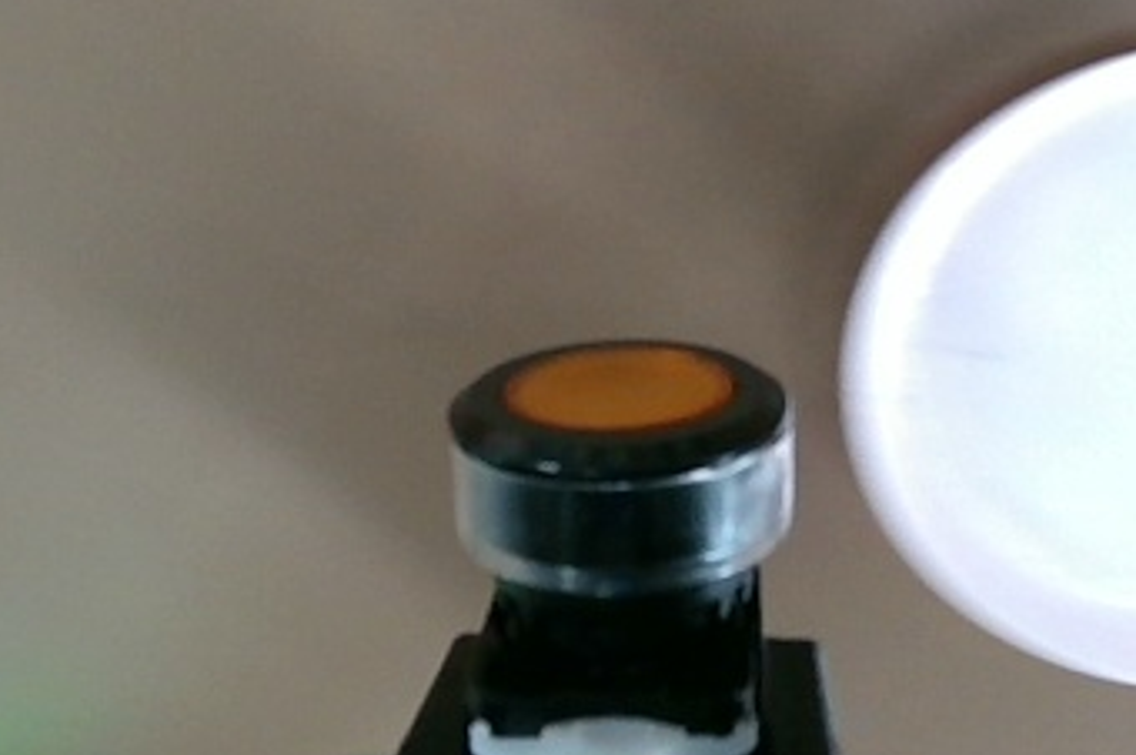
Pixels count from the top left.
Edge to edge, the orange switch at pixel x=616, y=562 spans 33 mm.
